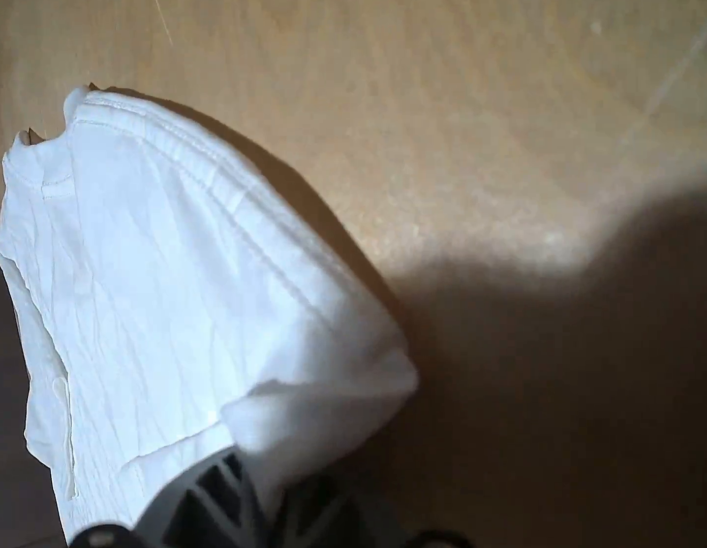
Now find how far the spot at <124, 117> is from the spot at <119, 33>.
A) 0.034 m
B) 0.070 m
A)
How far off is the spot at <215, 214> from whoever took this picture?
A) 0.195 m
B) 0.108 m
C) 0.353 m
B)
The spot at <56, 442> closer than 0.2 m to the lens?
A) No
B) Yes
A)
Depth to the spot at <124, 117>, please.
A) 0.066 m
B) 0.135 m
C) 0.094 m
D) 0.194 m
B)
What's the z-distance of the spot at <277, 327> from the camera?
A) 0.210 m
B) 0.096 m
B)
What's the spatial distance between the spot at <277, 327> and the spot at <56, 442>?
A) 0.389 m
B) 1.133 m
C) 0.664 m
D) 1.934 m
A)
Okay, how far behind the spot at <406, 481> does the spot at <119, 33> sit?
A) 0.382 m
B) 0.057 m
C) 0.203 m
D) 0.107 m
B)
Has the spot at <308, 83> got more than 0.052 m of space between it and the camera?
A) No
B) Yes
B)
